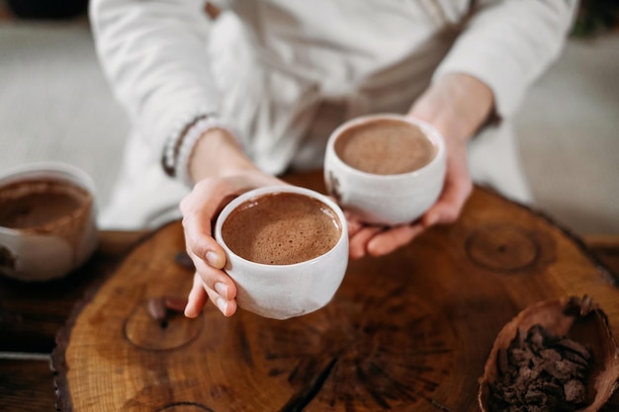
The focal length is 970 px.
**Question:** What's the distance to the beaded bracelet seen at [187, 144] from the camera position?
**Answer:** 797mm

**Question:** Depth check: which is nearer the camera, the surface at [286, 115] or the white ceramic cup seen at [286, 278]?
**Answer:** the white ceramic cup seen at [286, 278]

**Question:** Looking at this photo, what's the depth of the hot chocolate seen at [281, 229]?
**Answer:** 661mm

